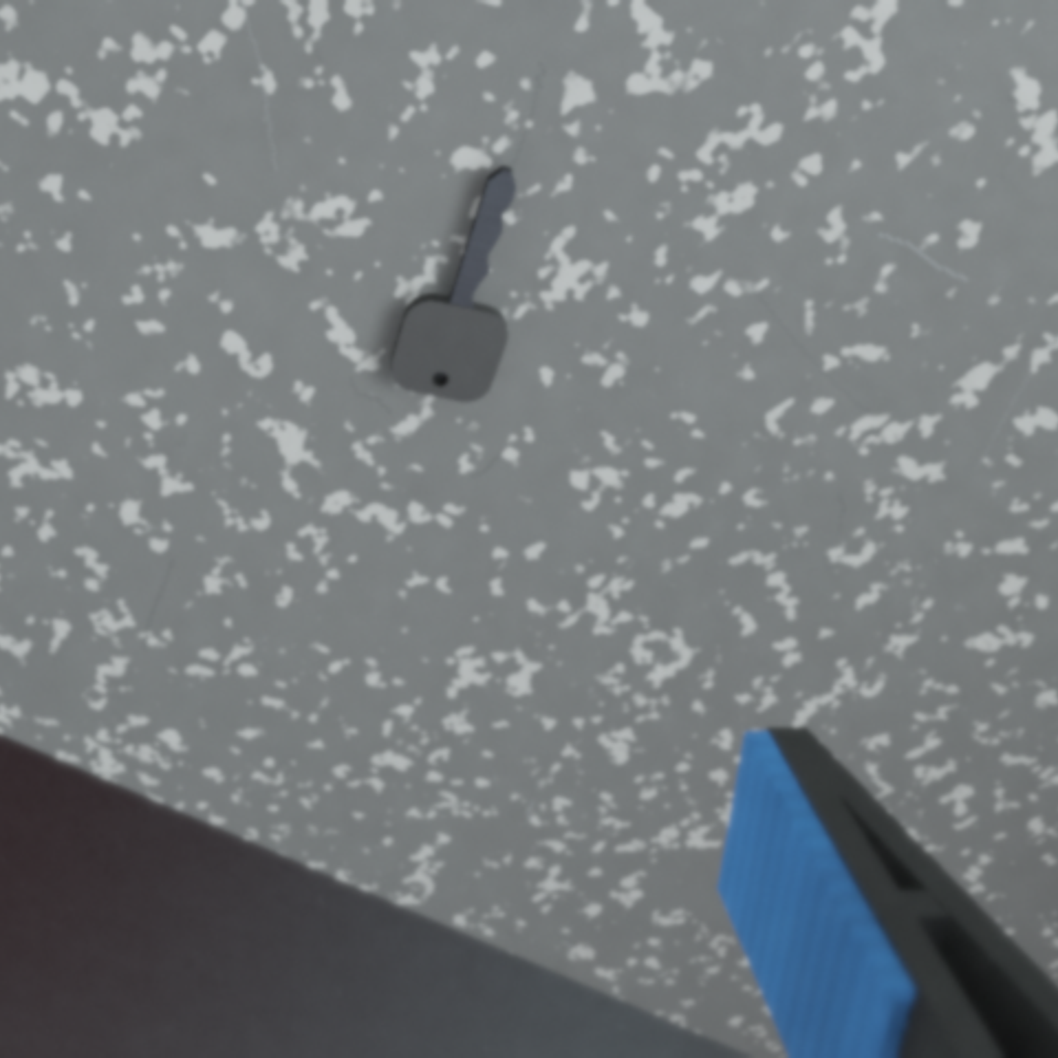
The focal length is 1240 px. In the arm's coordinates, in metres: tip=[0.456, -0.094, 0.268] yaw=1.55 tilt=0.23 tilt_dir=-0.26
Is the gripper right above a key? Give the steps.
Key: at (455, 318)
Going straight down, the gripper lands at: (363, 62)
Offset right in the picture ≈ 0.021 m
Offset up in the picture ≈ -0.056 m
Picture right, in the arm's axes = (cos(yaw), sin(yaw)) = (cos(1.55), sin(1.55)) = (0.021, 1.000)
Picture up, in the arm's axes = (-sin(yaw), cos(yaw)) = (-1.000, 0.021)
Move = offset right × picture right + offset up × picture up = 0.021 × (0.021, 1.000) + (-0.056) × (-1.000, 0.021) = (0.056, 0.020) m
Target = tip + move = (0.456, -0.094) + (0.056, 0.020) = (0.512, -0.074) m
Distance to move = √(0.056² + 0.020²) = 0.059 m
Lined up (within 0.02 m)? 0.059 ≥ 0.02, so no
